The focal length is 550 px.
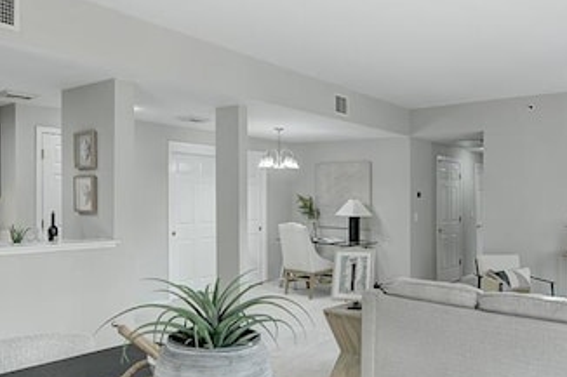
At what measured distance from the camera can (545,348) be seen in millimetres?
2322

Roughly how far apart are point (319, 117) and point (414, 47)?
1501 millimetres

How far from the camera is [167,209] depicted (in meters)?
6.69

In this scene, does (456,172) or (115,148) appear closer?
(115,148)

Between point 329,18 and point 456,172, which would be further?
point 456,172

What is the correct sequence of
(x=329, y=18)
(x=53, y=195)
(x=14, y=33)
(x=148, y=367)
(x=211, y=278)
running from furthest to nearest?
(x=211, y=278) → (x=53, y=195) → (x=329, y=18) → (x=14, y=33) → (x=148, y=367)

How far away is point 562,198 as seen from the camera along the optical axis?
6005 millimetres

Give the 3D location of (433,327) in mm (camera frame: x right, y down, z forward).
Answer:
(773, 713, 2699)

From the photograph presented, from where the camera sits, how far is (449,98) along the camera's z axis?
6.54 metres

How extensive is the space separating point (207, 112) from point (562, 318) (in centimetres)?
396

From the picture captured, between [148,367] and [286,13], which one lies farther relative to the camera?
[286,13]

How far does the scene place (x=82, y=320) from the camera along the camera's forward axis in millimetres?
3832

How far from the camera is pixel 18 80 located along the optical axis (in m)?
4.22

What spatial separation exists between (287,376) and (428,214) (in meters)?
4.51

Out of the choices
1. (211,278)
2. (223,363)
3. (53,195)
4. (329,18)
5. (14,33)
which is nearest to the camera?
(223,363)

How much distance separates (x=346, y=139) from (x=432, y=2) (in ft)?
14.6

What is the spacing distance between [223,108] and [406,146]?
3.17m

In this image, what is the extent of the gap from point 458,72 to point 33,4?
3623mm

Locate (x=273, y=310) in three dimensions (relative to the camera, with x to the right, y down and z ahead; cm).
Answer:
(-10, 142, 624)

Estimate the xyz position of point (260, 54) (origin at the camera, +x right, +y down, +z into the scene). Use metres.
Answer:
(-0.18, -1.10, 4.74)

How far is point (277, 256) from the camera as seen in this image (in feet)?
27.6

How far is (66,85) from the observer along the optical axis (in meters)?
4.35

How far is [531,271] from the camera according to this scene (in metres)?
6.14
